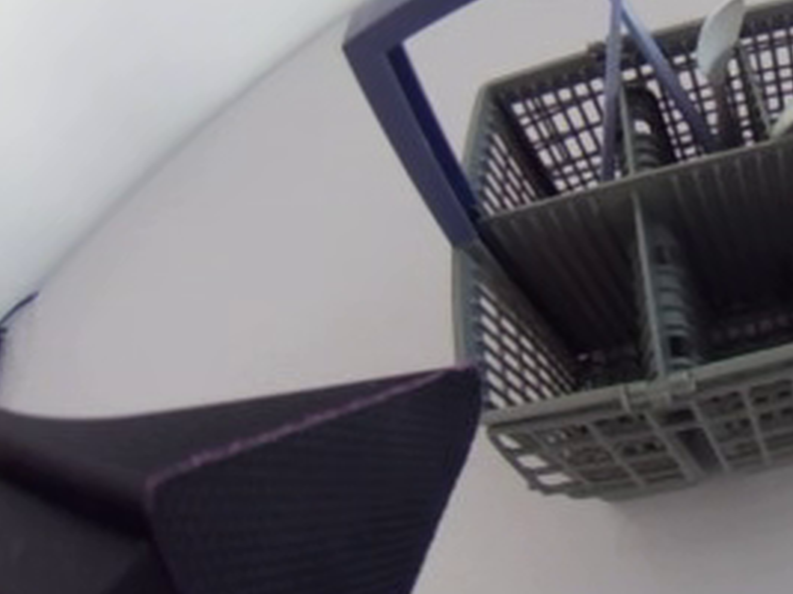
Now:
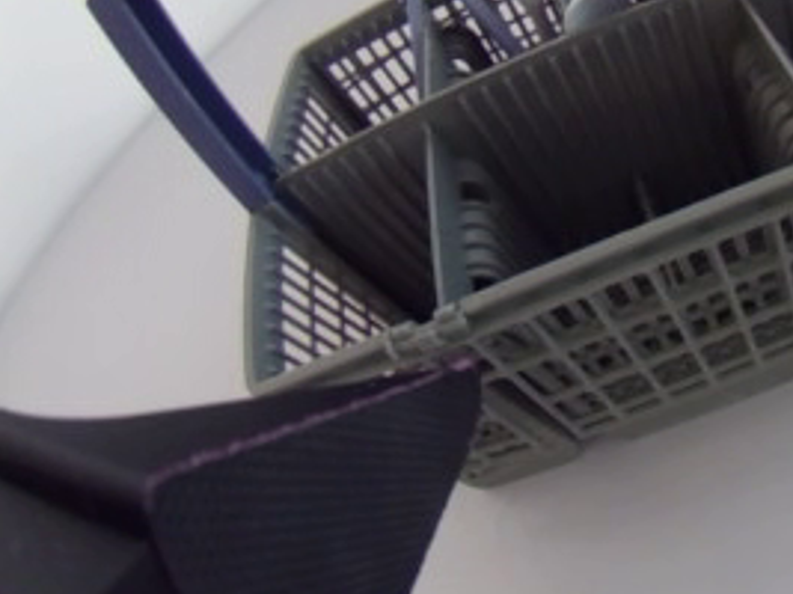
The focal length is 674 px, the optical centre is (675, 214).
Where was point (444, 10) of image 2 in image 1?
[632, 72]
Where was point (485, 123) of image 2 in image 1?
[686, 200]
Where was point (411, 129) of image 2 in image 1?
[621, 196]
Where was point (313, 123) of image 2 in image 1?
[497, 157]
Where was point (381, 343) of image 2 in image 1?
[614, 394]
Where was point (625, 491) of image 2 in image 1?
[740, 516]
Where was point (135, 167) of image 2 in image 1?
[236, 132]
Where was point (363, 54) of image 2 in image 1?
[548, 98]
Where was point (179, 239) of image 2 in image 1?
[290, 216]
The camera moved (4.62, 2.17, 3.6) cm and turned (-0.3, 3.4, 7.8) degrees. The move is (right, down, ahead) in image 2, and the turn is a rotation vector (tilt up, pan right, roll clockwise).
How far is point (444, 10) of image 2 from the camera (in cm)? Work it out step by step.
Same point in image 1: (632, 72)
Lens distortion: too large to triangulate
Estimated depth ~ 23.9 cm
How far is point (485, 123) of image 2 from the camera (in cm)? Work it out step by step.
Same point in image 1: (686, 200)
Lens distortion: small
With the camera's turn undone = (686, 200) rotated by (0.3, -3.4, -7.8) degrees = (644, 198)
Parallax in x = 644 - 485 = 159 px
Pixels from centre = 644 - 675 = -31 px
Depth = (focal length * move right - pixels from centre * move ahead) / parallax = (674 * 4.62 - (-31) * 3.6) / 159 = (3113.88 - (-111.6)) / 159 = 3225.48 / 159 = 20.3 cm
